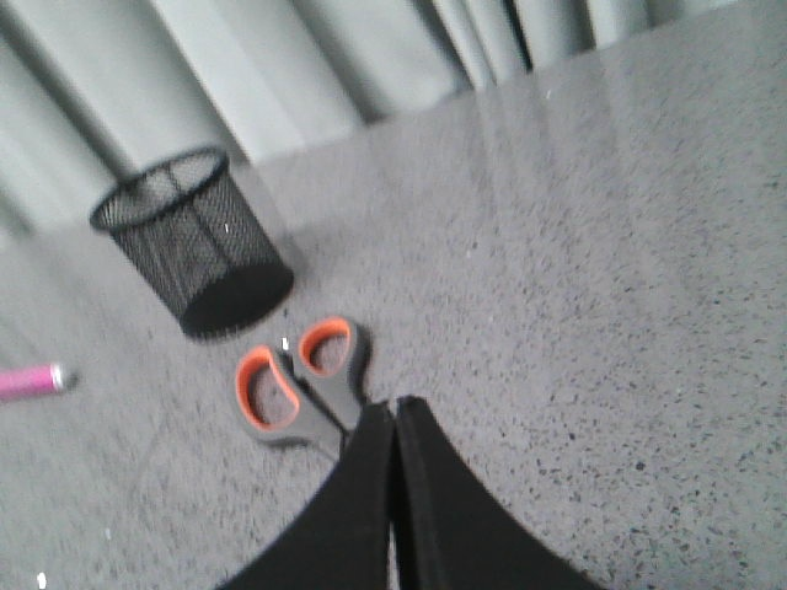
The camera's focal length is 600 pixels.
Q: What's the sideways correction so the jaws line up with the scissors at (324, 393)? Answer in a sentence.
A: The horizontal offset in the image from the tool tip to the scissors at (324, 393) is 1.4 in to the left.
Q: Robot, how far forward along the gripper's axis is the scissors at (324, 393) from your fingertips? Answer in a sentence.
A: Ignoring sideways offset, the scissors at (324, 393) are ahead of the fingertips along the tool axis by 6.1 in.
